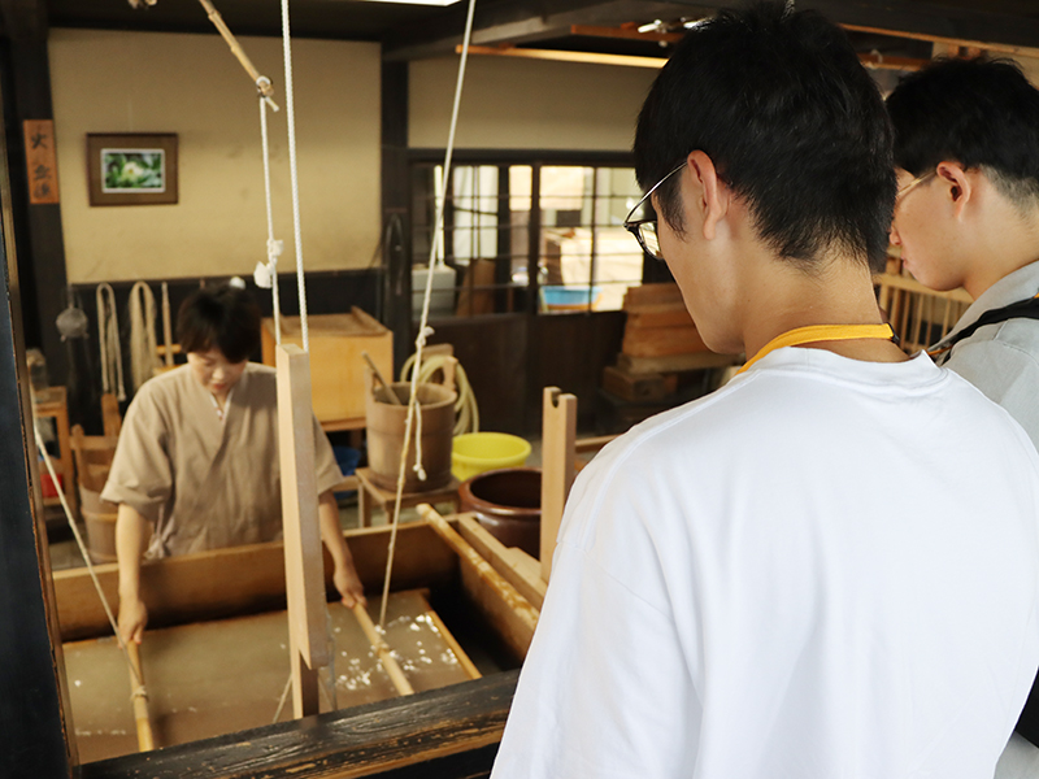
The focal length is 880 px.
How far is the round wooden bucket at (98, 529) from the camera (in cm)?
391.2
